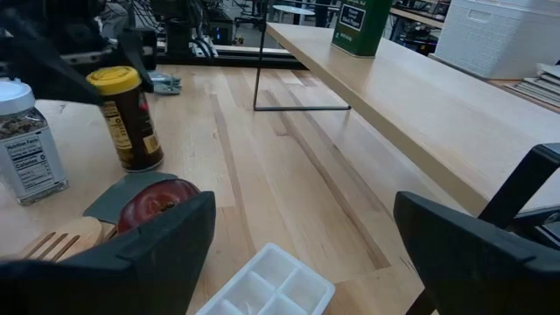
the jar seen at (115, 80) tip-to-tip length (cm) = 11.6
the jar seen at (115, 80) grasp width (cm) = 4.3
